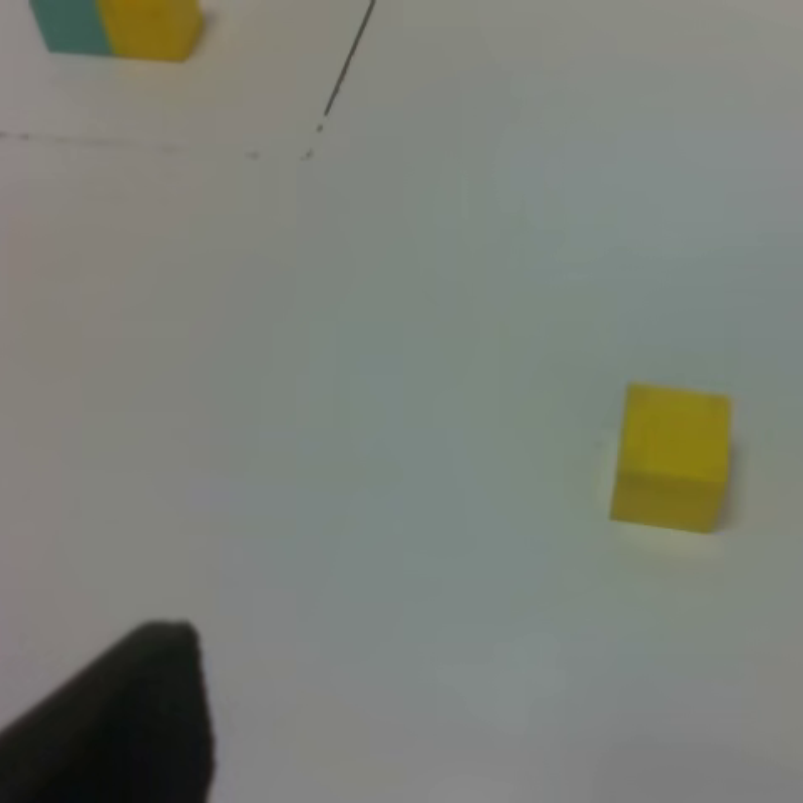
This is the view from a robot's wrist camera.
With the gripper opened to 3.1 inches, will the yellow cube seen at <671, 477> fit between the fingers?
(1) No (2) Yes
2

